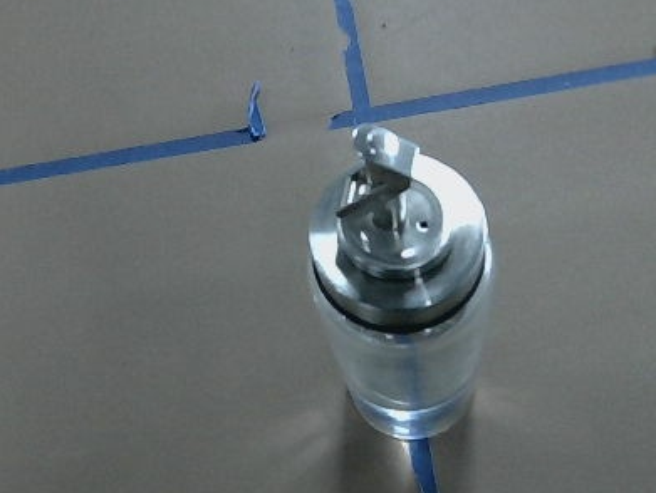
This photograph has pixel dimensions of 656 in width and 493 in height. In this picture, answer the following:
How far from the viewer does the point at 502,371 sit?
36.9 centimetres

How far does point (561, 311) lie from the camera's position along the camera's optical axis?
1.237ft

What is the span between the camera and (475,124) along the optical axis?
422 mm

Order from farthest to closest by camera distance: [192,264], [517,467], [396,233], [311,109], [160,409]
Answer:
[311,109], [192,264], [160,409], [517,467], [396,233]

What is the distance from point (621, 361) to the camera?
1.197 ft

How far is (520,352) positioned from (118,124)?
0.834 ft

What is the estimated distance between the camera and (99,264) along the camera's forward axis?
0.411 metres

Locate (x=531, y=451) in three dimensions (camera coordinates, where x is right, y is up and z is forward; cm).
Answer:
(9.3, -9.5, 35.3)

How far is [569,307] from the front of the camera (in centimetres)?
37.7

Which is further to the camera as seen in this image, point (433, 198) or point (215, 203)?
point (215, 203)

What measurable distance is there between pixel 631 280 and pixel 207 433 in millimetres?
220

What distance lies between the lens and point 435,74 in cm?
43.7

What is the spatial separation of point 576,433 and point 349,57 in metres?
0.239

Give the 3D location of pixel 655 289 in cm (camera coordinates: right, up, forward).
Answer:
(16.1, -2.1, 37.7)

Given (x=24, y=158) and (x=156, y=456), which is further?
(x=24, y=158)

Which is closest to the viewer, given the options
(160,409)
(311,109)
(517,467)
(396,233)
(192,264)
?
(396,233)

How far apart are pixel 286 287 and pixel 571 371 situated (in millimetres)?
146

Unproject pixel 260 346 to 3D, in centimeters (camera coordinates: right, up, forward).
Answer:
(-3.3, -5.0, 38.5)

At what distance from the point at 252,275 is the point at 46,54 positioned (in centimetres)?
19.4

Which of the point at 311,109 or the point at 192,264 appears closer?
the point at 192,264

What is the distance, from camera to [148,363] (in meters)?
0.388

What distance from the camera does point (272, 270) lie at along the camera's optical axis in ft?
1.314

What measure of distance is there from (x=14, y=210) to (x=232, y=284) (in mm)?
131
